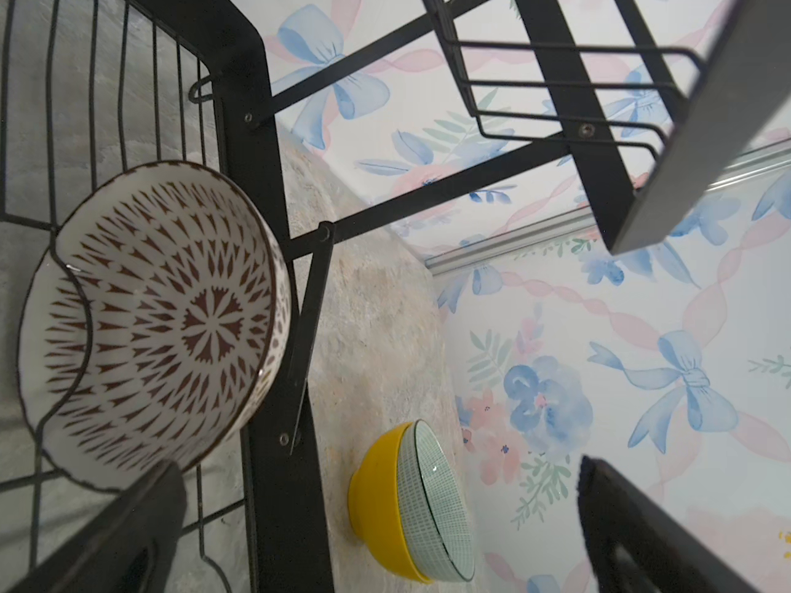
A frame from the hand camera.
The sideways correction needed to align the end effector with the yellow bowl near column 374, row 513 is 0.7 cm left.
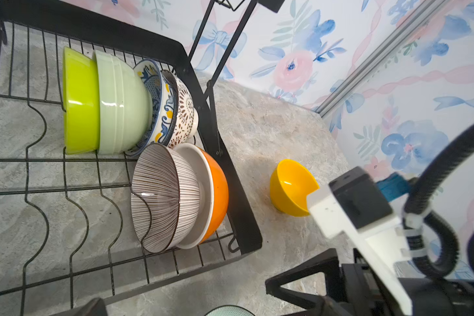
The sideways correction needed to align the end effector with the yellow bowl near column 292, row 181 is 16.2 cm right.
